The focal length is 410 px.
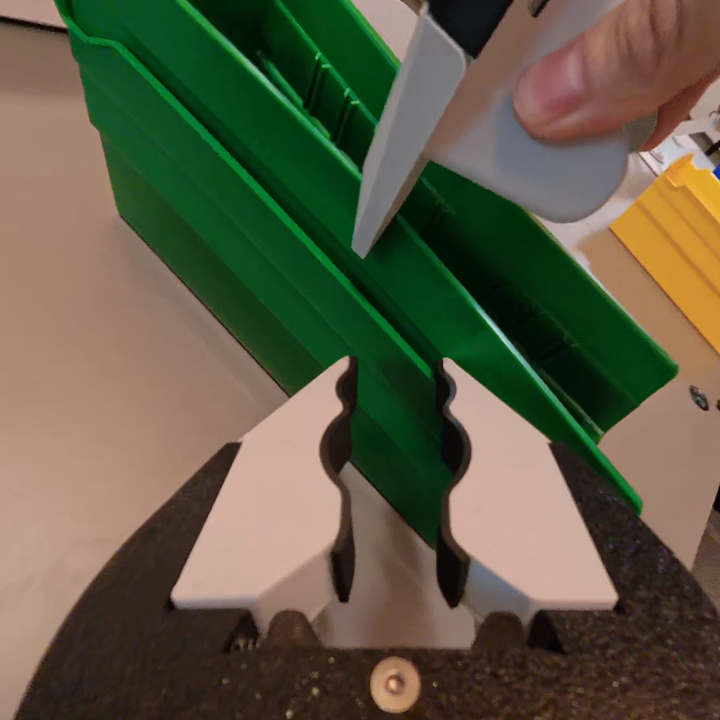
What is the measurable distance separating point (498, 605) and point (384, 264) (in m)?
0.115

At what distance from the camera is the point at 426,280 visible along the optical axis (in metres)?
0.141

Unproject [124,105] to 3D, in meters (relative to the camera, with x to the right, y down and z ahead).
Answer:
(-0.091, -0.099, 0.184)

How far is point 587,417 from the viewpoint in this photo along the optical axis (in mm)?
208

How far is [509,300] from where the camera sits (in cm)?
20.4

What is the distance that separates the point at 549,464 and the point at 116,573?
0.084m

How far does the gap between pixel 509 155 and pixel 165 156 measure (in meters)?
0.145

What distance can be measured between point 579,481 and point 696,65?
0.267 ft

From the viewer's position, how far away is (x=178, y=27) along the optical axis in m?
0.151

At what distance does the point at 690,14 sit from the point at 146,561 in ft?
0.430

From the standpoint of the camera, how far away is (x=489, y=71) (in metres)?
0.098

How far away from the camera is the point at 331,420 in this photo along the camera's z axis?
0.102 metres

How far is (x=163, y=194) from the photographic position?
205 mm

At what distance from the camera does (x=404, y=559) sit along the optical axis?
212 mm

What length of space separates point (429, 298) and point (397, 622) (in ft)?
0.535

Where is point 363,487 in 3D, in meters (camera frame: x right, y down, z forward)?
(0.003, 0.074, 0.226)

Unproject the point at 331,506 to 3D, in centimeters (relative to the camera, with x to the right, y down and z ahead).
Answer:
(-0.5, 2.9, 7.7)

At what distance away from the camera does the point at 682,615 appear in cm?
5.3
